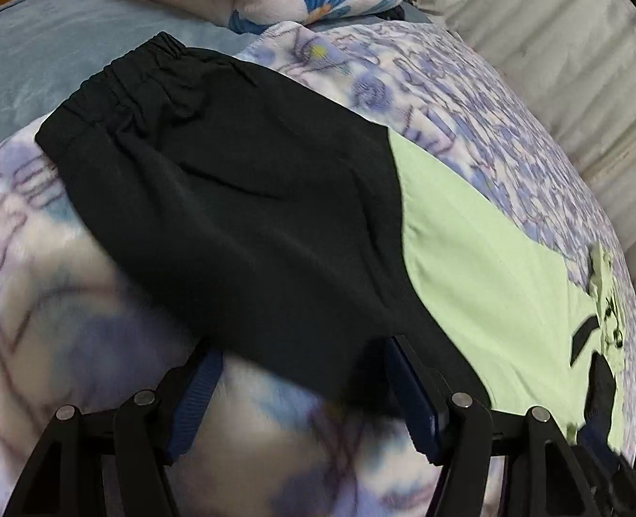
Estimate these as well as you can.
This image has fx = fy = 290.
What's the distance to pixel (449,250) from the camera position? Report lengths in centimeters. 17 cm
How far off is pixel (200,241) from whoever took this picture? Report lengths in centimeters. 10 cm
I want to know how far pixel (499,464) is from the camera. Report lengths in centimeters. 11 cm
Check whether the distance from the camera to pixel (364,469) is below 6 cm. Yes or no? No
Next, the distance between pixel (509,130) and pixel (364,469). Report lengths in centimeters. 59 cm
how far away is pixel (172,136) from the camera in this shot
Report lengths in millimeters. 127 mm
